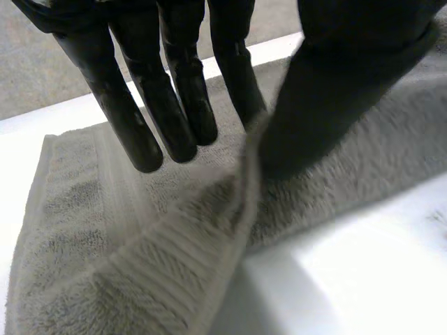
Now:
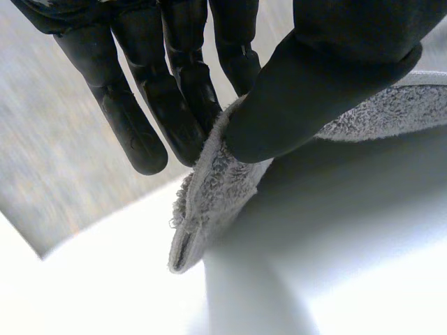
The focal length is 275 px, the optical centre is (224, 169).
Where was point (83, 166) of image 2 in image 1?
out of view
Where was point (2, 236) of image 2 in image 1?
out of view
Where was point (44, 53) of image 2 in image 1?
out of view
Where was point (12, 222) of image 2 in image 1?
out of view
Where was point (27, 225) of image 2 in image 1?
out of view
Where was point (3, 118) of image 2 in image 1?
out of view
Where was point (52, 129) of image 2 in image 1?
out of view
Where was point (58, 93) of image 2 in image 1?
out of view
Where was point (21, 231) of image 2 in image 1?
out of view
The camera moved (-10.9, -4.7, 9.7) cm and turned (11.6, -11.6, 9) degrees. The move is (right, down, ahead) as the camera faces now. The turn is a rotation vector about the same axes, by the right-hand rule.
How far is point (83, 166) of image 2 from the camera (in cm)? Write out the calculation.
Same point in image 1: out of view, so can't triangulate
Depth ≈ 55.6 cm
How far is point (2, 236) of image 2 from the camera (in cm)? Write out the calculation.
Same point in image 1: out of view, so can't triangulate
Depth ≈ 53.3 cm
